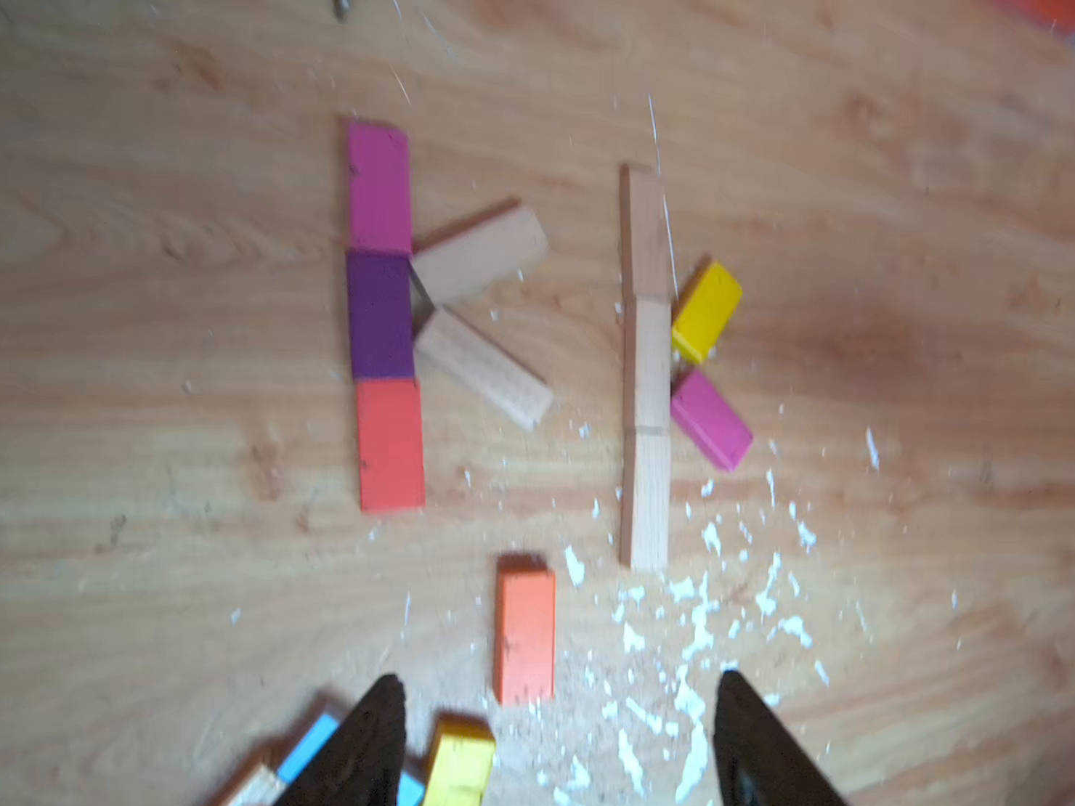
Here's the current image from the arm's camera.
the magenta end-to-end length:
6.3 centimetres.
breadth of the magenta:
3.0 centimetres.
